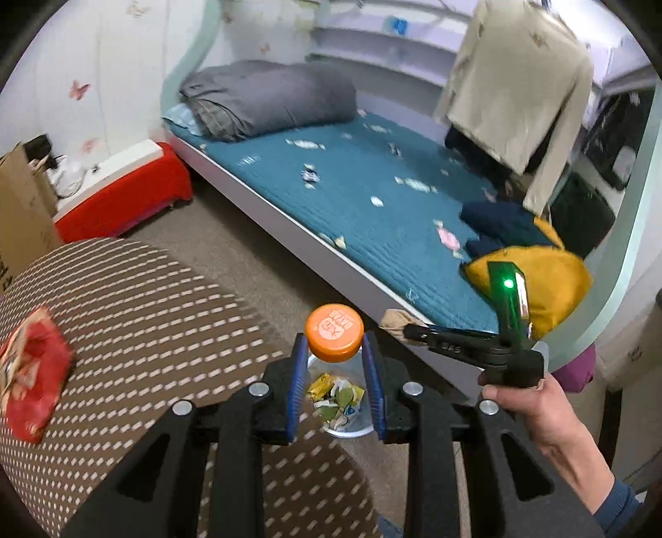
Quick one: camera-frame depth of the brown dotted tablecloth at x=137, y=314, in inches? 6.3
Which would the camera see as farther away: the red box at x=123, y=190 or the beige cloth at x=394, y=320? red box
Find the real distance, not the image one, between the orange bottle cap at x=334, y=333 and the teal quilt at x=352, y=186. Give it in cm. 77.2
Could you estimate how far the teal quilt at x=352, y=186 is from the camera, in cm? 81.8
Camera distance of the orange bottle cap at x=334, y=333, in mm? 122
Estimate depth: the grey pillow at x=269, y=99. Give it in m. 0.903
